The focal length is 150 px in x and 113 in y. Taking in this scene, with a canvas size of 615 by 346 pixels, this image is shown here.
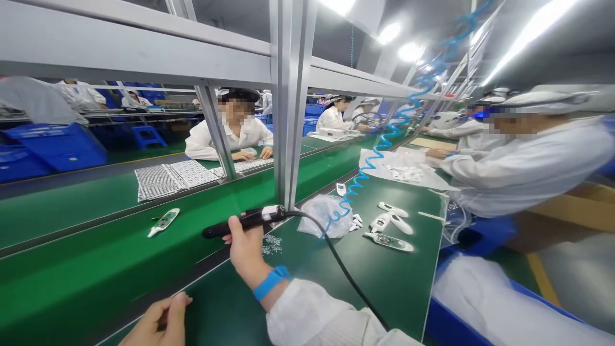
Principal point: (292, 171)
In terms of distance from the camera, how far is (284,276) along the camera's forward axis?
0.24 meters

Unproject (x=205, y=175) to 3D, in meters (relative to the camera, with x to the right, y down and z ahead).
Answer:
(-0.410, 0.026, 0.697)

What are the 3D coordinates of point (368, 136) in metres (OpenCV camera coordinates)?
(0.885, -0.530, 1.717)

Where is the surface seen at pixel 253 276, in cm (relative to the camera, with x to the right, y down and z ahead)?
(-6.4, 23.2, 24.7)

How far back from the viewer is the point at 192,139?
0.81 metres

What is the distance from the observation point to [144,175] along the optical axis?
0.67m

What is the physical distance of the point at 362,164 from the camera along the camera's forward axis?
0.87 meters

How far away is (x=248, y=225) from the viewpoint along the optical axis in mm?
305

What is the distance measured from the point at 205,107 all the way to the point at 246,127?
1.879 ft

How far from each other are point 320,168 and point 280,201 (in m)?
0.49

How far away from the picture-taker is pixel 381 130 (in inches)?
76.42

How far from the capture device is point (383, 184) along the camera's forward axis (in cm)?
71.1

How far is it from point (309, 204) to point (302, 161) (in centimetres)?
50.7

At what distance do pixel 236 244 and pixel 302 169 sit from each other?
0.58 metres

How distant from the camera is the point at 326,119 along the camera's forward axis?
5.434 feet

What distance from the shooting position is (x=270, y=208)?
0.918ft
